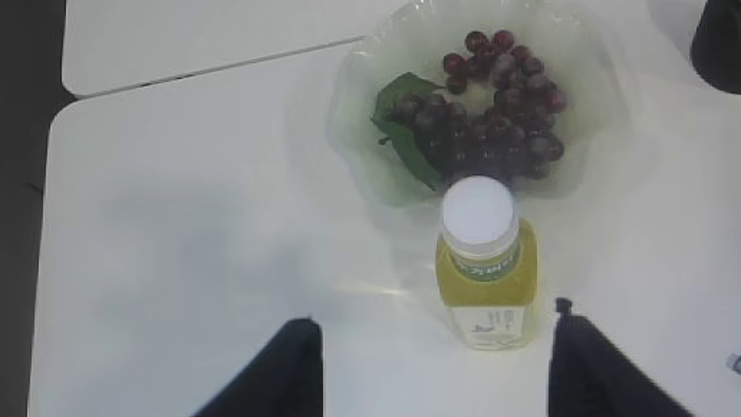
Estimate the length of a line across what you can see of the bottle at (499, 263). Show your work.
Real size: about 5.9 cm
Endpoints: (435, 263), (536, 263)
Size in the image = 536 - 435 = 101 px
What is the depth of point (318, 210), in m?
0.601
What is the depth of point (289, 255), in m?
0.586
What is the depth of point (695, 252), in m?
0.537
